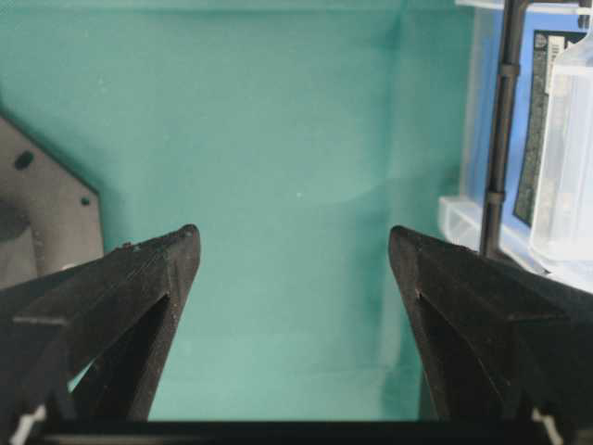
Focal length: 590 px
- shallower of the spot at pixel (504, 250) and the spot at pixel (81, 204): the spot at pixel (504, 250)
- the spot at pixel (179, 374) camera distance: 41.2 cm
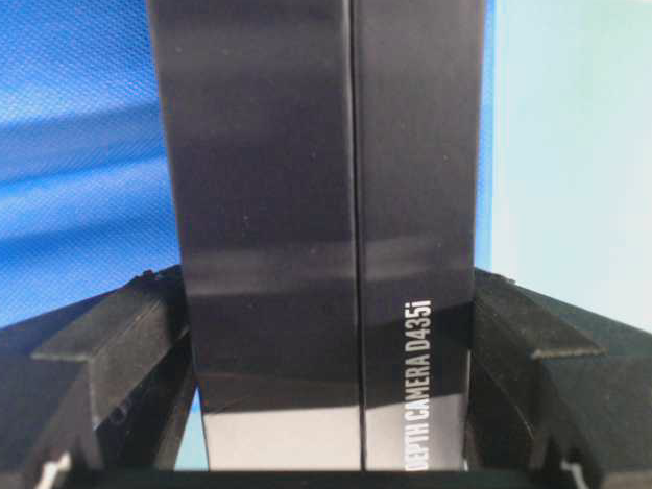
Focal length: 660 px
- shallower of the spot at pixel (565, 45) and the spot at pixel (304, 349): the spot at pixel (304, 349)
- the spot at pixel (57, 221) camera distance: 19.9 cm
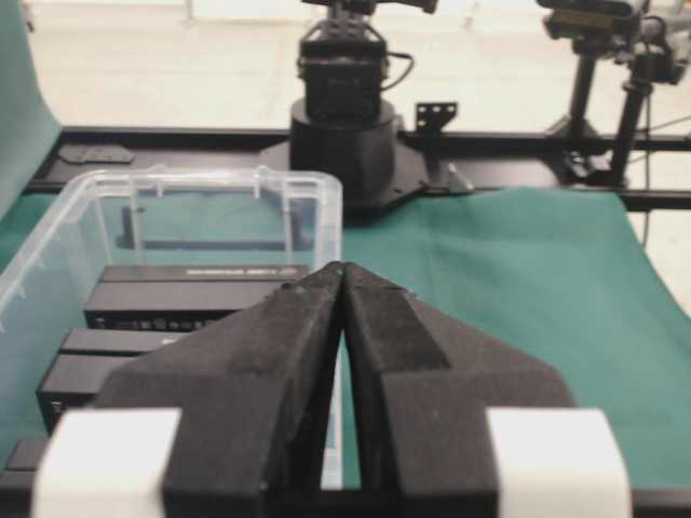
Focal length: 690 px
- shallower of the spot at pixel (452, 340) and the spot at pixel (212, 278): the spot at pixel (452, 340)
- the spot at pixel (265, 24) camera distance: 408.3 cm
